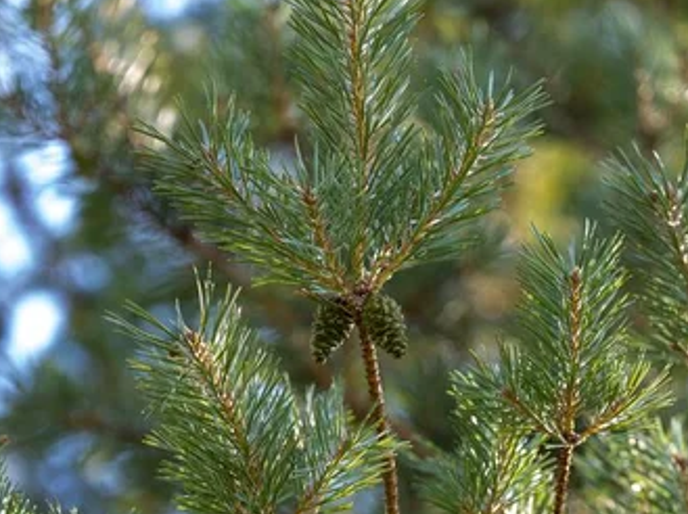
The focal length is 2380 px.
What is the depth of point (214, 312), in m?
1.372
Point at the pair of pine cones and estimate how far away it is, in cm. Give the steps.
Location: (373, 322)
Opposite edges: (312, 326), (404, 322)
Size in pixels = √((404 − 312)² + (326 − 322)²) = 92 px
Physical size ≈ 5.3 cm
Distance = focal length × physical size / size in pixels = 2380 × 5.3 / 92 = 137.1 cm
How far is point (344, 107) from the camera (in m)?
1.356
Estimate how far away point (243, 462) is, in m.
1.350
